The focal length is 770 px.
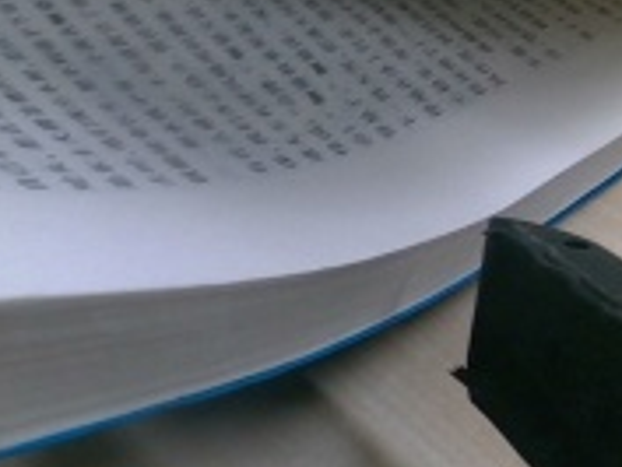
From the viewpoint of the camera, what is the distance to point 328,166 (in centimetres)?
14.2

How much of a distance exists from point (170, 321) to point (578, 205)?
0.333ft

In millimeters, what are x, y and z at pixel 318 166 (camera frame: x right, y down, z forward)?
(1, -12, 141)

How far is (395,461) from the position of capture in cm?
12.9

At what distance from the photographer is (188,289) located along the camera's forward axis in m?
0.103

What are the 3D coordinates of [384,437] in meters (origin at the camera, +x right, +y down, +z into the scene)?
(0.011, 0.033, 0.131)

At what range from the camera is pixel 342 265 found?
0.402 ft

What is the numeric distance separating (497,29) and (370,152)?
6.3 centimetres

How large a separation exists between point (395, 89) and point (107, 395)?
9.4cm

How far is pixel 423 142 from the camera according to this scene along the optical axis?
157 mm

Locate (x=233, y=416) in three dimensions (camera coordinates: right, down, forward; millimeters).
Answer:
(-13, 30, 127)

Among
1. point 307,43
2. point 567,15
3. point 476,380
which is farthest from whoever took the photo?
point 567,15

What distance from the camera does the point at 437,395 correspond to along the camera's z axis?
13.8cm

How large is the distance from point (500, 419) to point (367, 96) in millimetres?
80

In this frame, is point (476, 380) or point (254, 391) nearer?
point (476, 380)

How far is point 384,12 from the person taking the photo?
181 millimetres

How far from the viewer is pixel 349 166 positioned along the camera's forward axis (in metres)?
0.144

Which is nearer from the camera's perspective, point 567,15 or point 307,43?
point 307,43

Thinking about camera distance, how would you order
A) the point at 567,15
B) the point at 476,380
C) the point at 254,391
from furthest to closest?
the point at 567,15 > the point at 254,391 > the point at 476,380

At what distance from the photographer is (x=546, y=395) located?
0.298 feet

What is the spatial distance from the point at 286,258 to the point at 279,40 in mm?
62

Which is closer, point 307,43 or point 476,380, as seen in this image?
point 476,380
